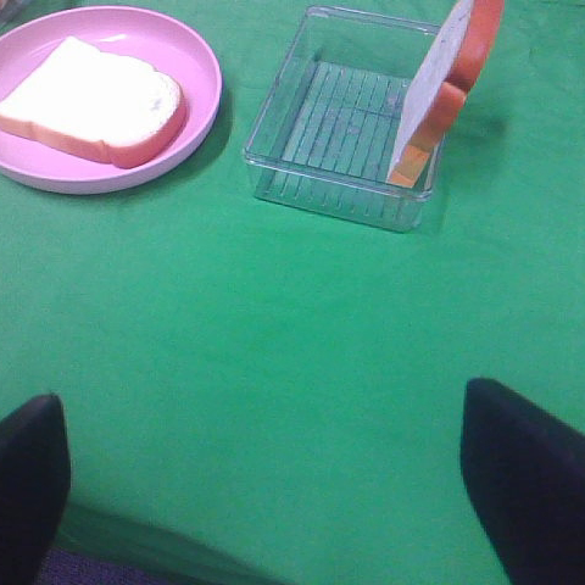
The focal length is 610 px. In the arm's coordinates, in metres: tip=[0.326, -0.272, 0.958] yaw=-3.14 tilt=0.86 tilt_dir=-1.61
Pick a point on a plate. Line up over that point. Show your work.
Plate: at (201, 61)
Where the gripper would land: (223, 537)
Error right in the picture ≈ -0.023 m
Error up in the picture ≈ 0.365 m
Picture right, in the arm's axes = (cos(yaw), sin(yaw)) = (cos(-3.14), sin(-3.14)) = (-1.000, -0.002)
Picture up, in the arm's axes = (-sin(yaw), cos(yaw)) = (0.002, -1.000)
Move = error right * picture right + error up * picture up = -0.023 * (-1.000, -0.002) + 0.365 * (0.002, -1.000) = (0.024, -0.365) m
Goal = tip + move = (0.326, -0.272) + (0.024, -0.365) = (0.350, -0.637) m
Distance to move = sqrt(0.024^2 + (-0.365)^2) = 0.366 m
Lined up before moving (within 0.02 m)? 0.366 >= 0.02, so no
